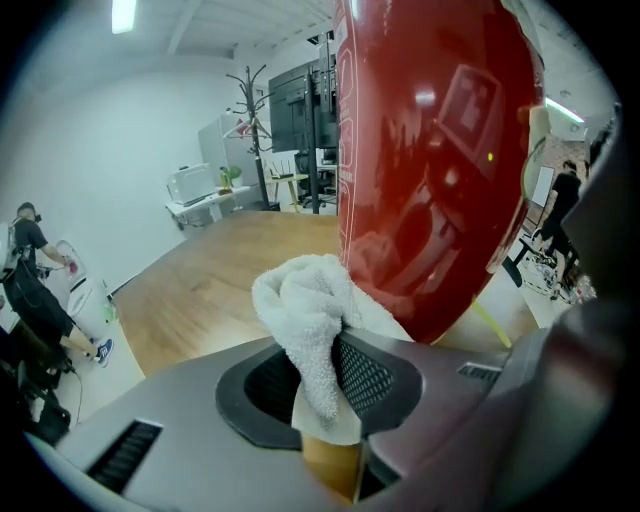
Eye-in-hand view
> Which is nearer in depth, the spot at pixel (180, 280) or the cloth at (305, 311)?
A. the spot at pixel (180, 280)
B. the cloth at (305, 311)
B.
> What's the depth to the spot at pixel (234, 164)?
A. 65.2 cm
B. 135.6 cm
B.
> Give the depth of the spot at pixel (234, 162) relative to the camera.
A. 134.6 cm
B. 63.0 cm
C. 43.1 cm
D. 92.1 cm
A.
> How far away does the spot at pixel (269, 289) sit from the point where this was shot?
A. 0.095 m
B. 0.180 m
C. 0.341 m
A.
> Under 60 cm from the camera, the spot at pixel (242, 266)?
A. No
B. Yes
B.
